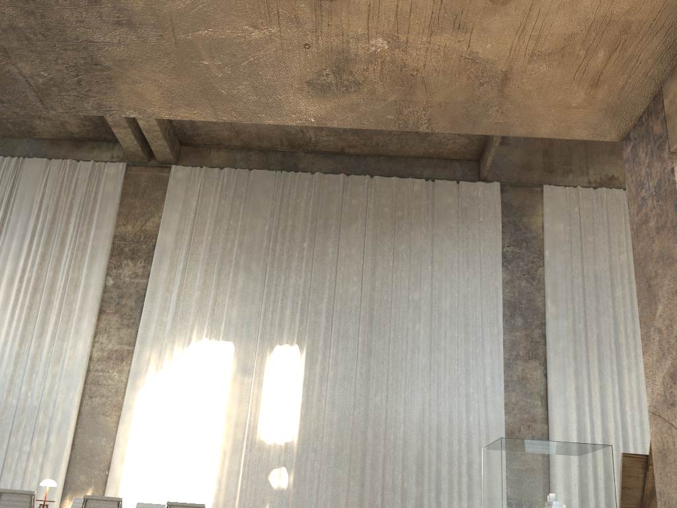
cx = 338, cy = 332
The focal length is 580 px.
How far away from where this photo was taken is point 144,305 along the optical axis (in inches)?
495

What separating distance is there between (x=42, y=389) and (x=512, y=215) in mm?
10875

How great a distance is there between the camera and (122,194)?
13.6m

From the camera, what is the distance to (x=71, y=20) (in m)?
3.75

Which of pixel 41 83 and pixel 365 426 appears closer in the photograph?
pixel 41 83

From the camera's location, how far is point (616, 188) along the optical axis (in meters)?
13.3

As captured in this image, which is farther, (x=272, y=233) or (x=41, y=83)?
(x=272, y=233)

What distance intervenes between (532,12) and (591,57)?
22.3 inches

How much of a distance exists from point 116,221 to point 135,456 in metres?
5.39

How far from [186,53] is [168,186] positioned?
1009cm

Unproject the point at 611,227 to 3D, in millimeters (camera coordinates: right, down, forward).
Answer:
(6089, -2346, 12940)

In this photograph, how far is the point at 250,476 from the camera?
11313 millimetres

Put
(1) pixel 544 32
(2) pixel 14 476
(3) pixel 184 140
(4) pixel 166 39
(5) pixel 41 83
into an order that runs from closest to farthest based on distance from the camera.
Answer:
(1) pixel 544 32 < (4) pixel 166 39 < (5) pixel 41 83 < (2) pixel 14 476 < (3) pixel 184 140

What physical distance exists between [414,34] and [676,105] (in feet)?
5.65

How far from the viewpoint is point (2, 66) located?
419 cm

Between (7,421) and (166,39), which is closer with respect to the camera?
(166,39)

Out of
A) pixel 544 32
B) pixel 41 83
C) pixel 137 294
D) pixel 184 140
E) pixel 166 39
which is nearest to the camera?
pixel 544 32

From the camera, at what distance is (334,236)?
42.7ft

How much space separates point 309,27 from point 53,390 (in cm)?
1060

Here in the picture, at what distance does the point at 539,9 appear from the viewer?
135 inches

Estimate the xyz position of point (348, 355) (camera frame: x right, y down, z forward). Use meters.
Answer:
(0.21, 0.48, 12.11)

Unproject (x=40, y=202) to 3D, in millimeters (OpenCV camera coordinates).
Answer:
(-6881, -3014, 13424)

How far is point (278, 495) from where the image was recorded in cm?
1121
